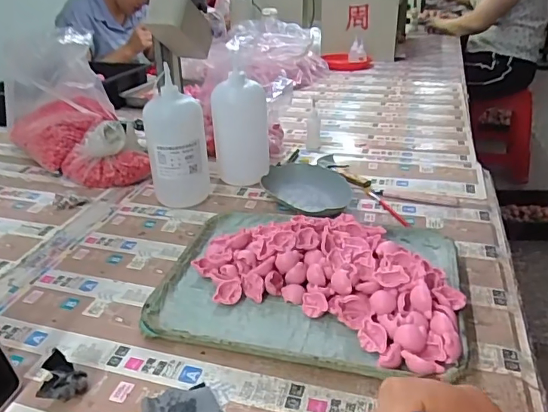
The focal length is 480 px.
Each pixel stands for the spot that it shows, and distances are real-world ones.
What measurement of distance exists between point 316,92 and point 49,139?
31.36 inches

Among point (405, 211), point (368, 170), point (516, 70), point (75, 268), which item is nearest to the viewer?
point (75, 268)

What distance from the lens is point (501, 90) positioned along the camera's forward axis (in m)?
2.104

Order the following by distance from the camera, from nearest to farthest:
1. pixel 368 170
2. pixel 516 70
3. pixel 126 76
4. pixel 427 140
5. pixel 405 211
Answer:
pixel 405 211, pixel 368 170, pixel 427 140, pixel 126 76, pixel 516 70

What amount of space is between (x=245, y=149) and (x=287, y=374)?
47.7cm

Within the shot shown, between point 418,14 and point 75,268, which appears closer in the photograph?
point 75,268

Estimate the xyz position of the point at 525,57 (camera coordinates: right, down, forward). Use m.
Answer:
(1.039, -0.618, 2.004)

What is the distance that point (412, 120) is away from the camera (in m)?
1.148

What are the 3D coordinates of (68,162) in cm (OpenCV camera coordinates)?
(-37.5, -7.8, 85.5)

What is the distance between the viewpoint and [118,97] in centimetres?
128.1

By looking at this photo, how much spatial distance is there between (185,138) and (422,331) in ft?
1.420

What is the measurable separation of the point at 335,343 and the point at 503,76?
1.912 metres

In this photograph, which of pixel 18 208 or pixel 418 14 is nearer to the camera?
pixel 18 208

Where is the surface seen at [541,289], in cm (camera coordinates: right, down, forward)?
(87.9, 27.3, 163.4)

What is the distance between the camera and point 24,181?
0.879m

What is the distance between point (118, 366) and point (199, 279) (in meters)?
0.145

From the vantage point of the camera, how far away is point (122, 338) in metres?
0.526

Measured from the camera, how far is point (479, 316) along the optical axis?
0.535 metres

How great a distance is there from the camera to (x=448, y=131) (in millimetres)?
1076

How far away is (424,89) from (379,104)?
0.205m

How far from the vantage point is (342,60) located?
5.529ft

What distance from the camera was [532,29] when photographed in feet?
6.328

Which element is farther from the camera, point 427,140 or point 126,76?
point 126,76
